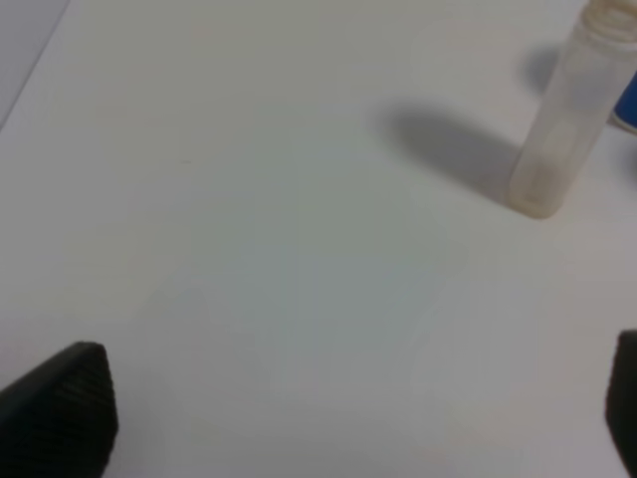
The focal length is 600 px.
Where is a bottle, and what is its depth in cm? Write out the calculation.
Pixel: (595, 67)
Edges: (547, 90), (606, 119)
Size in the image = √((606 − 547)² + (119 − 90)²) = 66 px
True size ≈ 3.9 cm
Depth = focal length × true size ÷ size in the image = 600 × 3.9 ÷ 66 = 35.5 cm
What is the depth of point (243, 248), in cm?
40.8
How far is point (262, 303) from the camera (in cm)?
38.2
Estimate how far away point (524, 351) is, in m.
0.371
